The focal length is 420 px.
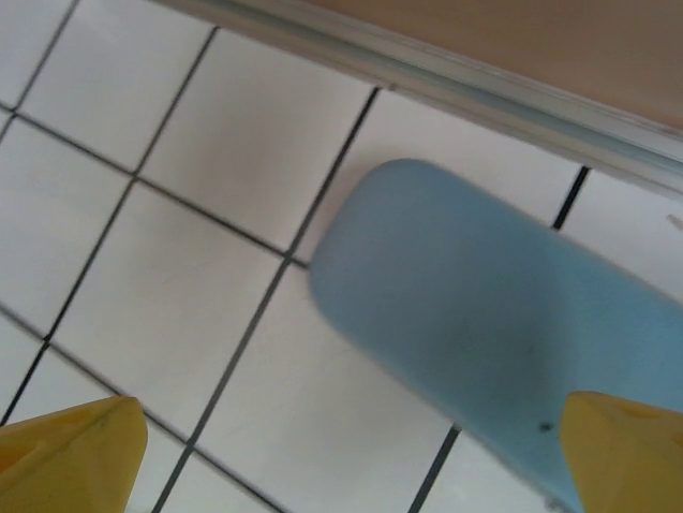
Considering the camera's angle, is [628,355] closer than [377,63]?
Yes

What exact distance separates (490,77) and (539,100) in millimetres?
23

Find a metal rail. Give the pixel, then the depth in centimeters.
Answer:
(448, 85), 19.3 centimeters

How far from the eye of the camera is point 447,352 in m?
0.14

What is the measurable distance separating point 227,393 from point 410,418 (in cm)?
8.4

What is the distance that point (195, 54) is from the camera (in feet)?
0.76

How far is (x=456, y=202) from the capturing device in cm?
14.7

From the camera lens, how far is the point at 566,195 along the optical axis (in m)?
0.18

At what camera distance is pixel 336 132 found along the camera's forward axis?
0.674 ft

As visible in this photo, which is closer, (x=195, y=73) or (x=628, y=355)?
(x=628, y=355)

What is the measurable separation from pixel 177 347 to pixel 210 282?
35mm

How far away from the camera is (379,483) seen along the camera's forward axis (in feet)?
0.57

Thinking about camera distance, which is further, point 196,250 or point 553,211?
point 196,250

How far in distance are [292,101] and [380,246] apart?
106 millimetres

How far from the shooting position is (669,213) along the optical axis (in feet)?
0.55

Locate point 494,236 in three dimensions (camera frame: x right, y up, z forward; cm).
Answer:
(5.2, 0.7, 14.3)

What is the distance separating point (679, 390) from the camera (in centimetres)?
12.6

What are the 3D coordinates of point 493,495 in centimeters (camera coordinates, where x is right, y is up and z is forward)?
(6.0, -9.5, 16.5)
